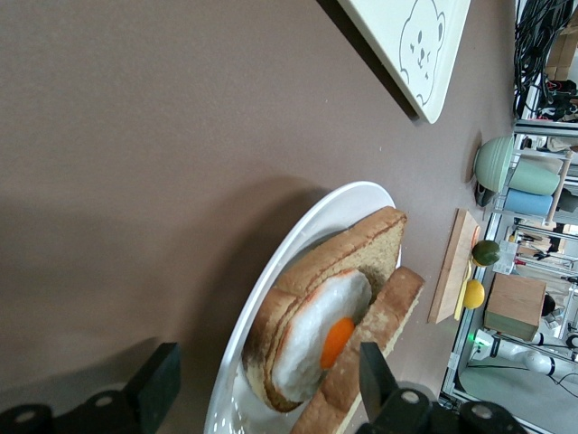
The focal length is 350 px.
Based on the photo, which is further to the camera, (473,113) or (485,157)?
(485,157)

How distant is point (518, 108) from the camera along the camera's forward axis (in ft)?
3.881

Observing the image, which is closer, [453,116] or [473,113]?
[453,116]

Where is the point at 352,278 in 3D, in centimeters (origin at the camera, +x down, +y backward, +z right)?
(3.3, -20.0, 3.5)

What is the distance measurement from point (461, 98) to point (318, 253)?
17.90 inches

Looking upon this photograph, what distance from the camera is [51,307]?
11.3cm

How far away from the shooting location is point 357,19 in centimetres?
20.8

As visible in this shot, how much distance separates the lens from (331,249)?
185 millimetres

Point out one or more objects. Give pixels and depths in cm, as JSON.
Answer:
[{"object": "fried egg", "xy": [330, 330], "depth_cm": 19.5}]

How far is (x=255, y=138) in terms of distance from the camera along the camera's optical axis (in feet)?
0.566

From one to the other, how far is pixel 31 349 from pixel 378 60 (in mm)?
268

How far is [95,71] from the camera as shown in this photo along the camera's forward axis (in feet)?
0.353

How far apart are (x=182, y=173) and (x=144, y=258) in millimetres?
37

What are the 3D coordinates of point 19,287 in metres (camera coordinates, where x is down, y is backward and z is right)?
(0.020, -0.104, -0.082)

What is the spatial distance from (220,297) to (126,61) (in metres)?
0.113

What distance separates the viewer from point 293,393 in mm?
182

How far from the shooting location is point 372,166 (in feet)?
0.975

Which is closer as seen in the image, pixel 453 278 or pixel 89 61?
pixel 89 61
